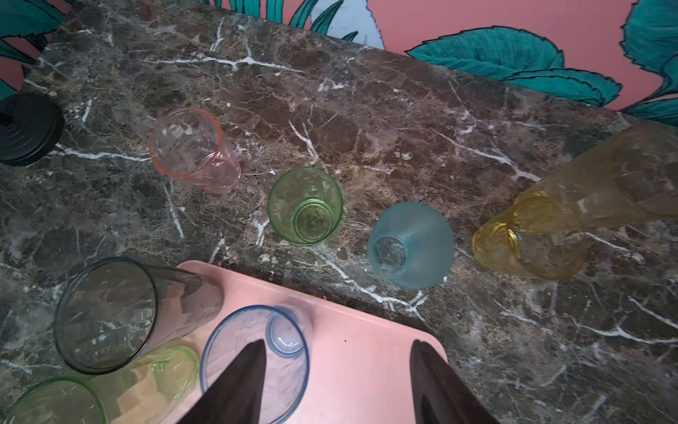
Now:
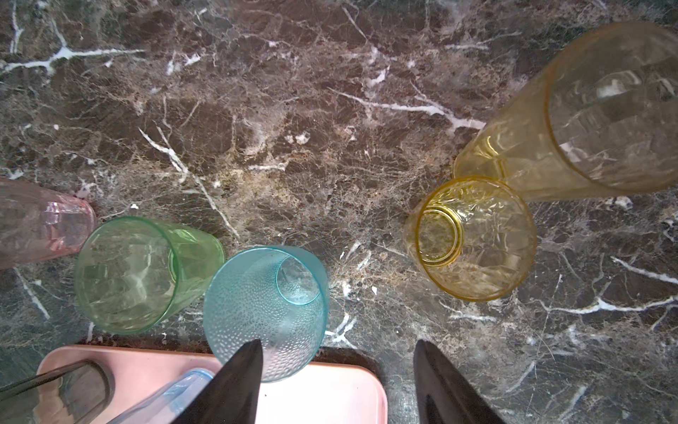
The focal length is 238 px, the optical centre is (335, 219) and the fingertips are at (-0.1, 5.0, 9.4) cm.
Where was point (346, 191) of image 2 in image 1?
[433, 200]
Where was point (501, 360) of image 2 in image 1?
[538, 358]
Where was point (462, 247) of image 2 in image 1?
[516, 260]
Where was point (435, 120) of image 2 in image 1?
[504, 167]
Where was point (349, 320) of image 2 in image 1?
[421, 296]
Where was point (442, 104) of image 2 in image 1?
[510, 158]
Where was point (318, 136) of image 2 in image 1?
[418, 157]
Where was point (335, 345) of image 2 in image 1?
[407, 314]
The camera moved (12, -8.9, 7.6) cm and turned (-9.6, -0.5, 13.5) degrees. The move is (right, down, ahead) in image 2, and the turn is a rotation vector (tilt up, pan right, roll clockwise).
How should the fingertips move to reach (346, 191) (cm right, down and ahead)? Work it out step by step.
Match in image 1: (433, 200)
Lens distortion: small
Without the rotation = (433, 200) rotated by (9.6, 0.5, -13.5) degrees = (427, 135)
Shift in x = 427 - 346 = 81 px
Pixels from centre = 427 - 335 = 92 px
Depth = (focal length * move right - pixels from centre * move ahead) / shift = (238 * 12 - 92 * 7.6) / 81 = (2856 - 699.2) / 81 = 2156.8 / 81 = 26.6 cm
Right of the camera ~ 1.2 cm
Down from the camera ~ -2.9 cm
From the fingertips = (right, down, depth) - fingertips = (1.2, -2.9, 26.6) - (-0.1, 5.0, 9.4) = (1.3, -7.9, 17.2) cm
Would the fingertips close on that exact spot? no
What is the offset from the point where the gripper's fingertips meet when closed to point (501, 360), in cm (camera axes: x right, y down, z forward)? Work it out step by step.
Match in image 1: (538, 358)
Lens distortion: small
Without the rotation = (538, 358) rotated by (9.6, 0.5, -13.5) degrees = (550, 263)
Shift in y = 263 - 360 = -97 px
Pixels from centre = 263 - 219 = 44 px
Depth = (focal length * move down - pixels from centre * move ahead) / shift = (238 * (-8.9) - 44 * 7.6) / (-97) = (-2118.2 - 334.4) / (-97) = -2452.6 / (-97) = 25.3 cm
Right of the camera ~ 17.6 cm
Down from the camera ~ 14.1 cm
From the fingertips = (right, down, depth) - fingertips = (17.6, 14.1, 25.3) - (-0.1, 5.0, 9.4) = (17.7, 9.1, 15.9) cm
Would the fingertips close on that exact spot? no
